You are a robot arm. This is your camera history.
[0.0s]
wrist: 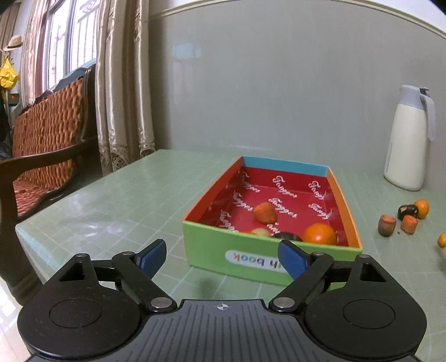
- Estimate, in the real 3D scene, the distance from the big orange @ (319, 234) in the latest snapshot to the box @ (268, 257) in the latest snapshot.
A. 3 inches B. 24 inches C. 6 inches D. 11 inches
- A
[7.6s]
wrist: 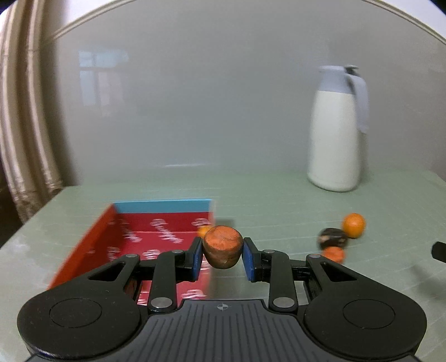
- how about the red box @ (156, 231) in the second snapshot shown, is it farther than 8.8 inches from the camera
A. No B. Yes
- B
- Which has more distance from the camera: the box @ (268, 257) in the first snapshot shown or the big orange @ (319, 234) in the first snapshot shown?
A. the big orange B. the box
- A
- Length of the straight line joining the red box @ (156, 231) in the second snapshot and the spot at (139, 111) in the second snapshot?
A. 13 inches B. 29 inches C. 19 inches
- A
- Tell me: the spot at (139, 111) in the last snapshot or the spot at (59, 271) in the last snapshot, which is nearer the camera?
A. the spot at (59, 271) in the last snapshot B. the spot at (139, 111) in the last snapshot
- A
